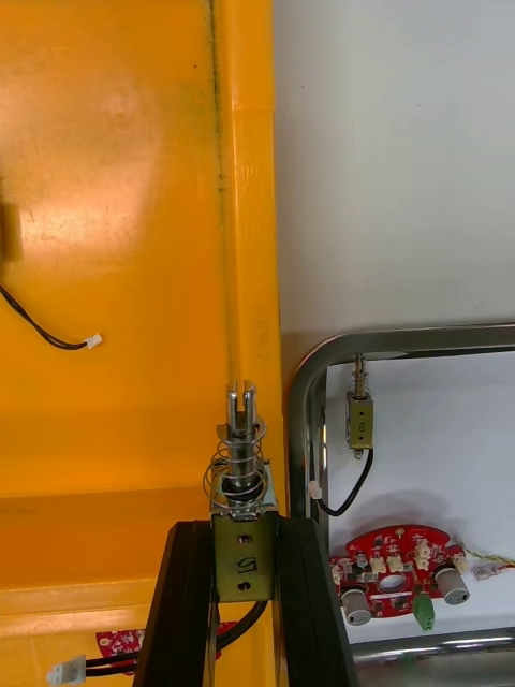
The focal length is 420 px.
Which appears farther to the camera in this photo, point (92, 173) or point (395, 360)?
point (395, 360)

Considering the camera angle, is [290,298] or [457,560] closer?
[290,298]

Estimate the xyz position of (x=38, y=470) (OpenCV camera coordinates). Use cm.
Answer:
(-12.5, 8.2, 25.1)

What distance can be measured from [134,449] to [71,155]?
16.5 cm

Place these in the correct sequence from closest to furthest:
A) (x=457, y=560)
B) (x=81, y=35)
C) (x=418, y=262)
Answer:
(x=81, y=35), (x=418, y=262), (x=457, y=560)

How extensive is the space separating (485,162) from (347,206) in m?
0.078

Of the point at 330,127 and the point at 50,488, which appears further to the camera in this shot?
the point at 50,488

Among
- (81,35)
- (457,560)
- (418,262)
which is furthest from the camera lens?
(457,560)

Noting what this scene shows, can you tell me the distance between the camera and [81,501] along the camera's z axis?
25.1cm

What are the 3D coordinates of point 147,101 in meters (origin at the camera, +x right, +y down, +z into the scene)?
(-0.049, -0.115, 0.207)

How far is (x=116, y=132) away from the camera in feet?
0.688

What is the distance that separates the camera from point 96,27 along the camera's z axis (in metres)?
0.198

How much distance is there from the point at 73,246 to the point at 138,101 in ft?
0.263

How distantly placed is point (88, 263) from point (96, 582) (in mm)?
157

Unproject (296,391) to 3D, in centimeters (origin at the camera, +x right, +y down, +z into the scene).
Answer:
(2.7, 3.2, 23.0)

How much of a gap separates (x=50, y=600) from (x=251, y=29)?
10.06 inches

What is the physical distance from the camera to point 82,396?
0.242 metres

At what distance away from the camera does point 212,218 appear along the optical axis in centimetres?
22.2

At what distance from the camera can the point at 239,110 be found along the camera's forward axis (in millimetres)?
152

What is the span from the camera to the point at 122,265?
0.226 meters

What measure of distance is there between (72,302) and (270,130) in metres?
0.140

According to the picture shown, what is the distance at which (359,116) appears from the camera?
0.215m

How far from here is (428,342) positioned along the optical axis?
21.7cm
